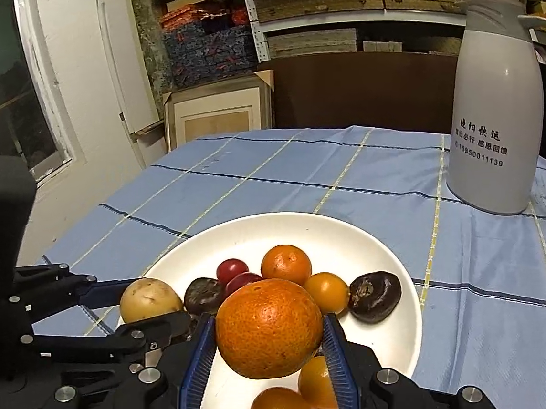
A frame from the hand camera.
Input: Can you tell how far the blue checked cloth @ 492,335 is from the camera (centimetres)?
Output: roughly 19.1 centimetres
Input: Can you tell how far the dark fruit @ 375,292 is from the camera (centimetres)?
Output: roughly 22.0 centimetres
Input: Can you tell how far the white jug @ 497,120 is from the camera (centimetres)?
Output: roughly 24.4 centimetres
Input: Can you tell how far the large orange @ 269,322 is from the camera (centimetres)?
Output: roughly 10.6 centimetres
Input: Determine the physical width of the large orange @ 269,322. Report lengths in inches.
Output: roughly 1.6 inches
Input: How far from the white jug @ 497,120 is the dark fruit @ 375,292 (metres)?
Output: roughly 0.260 metres
